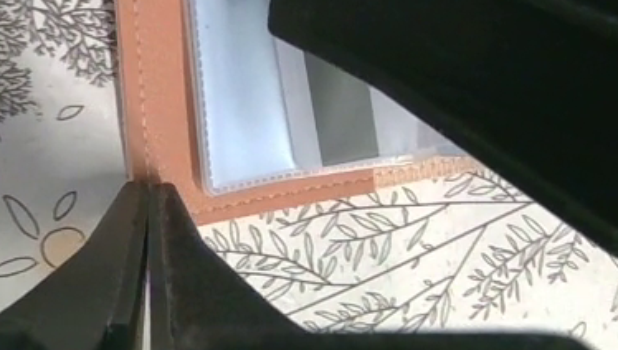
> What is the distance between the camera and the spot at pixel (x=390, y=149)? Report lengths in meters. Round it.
0.17m.
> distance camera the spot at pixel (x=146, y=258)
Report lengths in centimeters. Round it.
11cm.
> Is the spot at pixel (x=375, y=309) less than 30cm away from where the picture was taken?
Yes.
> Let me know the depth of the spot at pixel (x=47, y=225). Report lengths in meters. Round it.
0.14m.
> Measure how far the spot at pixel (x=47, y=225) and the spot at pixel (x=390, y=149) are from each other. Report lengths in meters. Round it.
0.08m.
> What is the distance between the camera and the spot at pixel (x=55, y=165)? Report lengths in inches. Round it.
6in.
